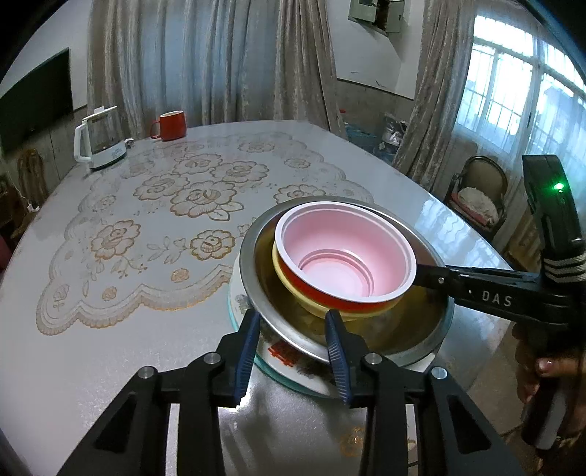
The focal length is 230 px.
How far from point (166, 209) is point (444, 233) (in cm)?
46.8

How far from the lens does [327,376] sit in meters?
0.131

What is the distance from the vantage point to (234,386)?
0.219 feet

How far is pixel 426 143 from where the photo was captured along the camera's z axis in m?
1.804

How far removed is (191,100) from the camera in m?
1.307

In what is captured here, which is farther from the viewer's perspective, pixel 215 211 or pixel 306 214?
pixel 215 211

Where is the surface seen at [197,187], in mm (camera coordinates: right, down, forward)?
(-163, -118, 355)

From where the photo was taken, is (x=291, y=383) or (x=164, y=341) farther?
(x=164, y=341)

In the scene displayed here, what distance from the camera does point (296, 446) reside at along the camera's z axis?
0.121m

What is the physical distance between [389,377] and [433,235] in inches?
13.35

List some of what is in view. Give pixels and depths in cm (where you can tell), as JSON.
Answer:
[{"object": "wide steel bowl", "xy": [256, 278], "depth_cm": 14.3}, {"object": "white kettle", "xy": [99, 143]}, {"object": "red mug", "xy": [170, 126], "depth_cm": 53.3}, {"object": "gold floral lace cloth", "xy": [165, 205]}, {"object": "round table", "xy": [110, 348], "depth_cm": 14.8}, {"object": "pink-lined red bowl", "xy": [344, 253], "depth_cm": 21.2}]

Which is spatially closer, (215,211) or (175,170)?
(215,211)

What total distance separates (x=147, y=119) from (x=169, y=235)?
171.4cm

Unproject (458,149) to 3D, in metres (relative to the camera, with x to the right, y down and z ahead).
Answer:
(1.680, -1.064, 1.607)

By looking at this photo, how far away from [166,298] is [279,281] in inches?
4.96

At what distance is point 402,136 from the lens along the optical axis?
206.1 cm

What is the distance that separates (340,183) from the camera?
16.00 inches

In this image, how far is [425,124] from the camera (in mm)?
1726
